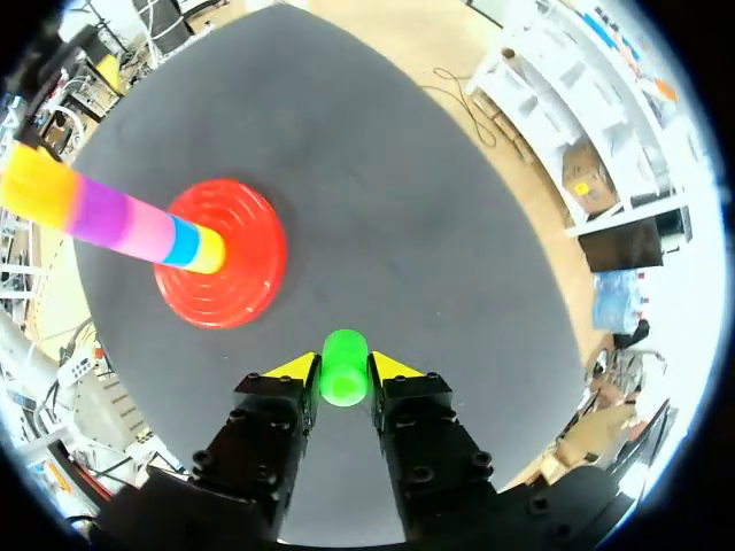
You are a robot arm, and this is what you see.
- the green cylinder at <342, 367> depth from viewpoint: 10.4 centimetres
- depth reading for point <509, 347>: 27.8 centimetres
- camera depth of point <310, 141>: 27.1 centimetres
- depth of point <324, 459>: 25.2 centimetres
- point <275, 119> camera range: 26.9 centimetres
- point <149, 301> camera distance: 24.4 centimetres
- depth of point <301, 74>: 27.6 centimetres
- point <326, 211> distance to camera: 26.9 centimetres
